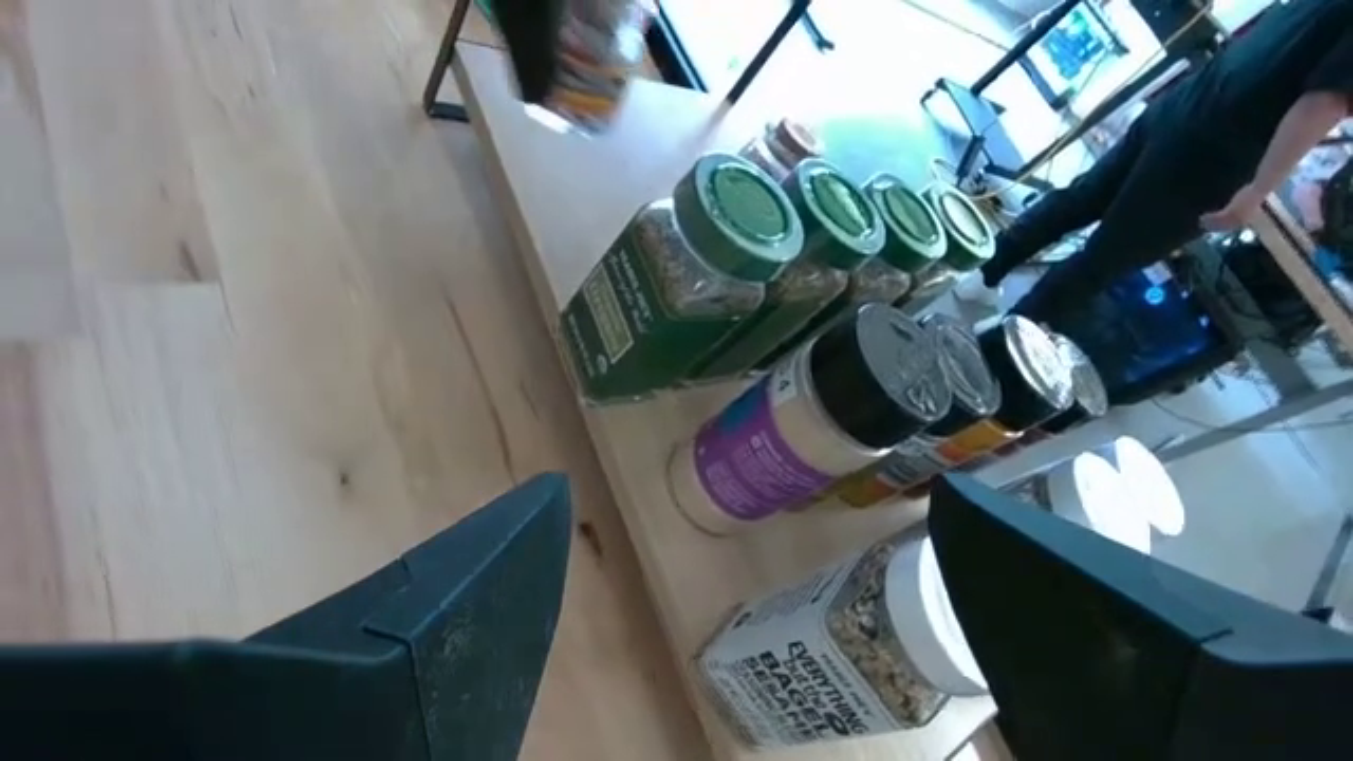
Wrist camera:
> The spice jar @ 848,398, length end to end? Round it.
Best guess, 5 inches.
> how far away is the spice jar @ 848,398 from the camera in this shot
Round it.
The depth is 9 inches.
> How much distance lies between the spice jar @ 848,398 and the green-lidded jar @ 707,244, point to point? Round it.
I'd say 3 inches.
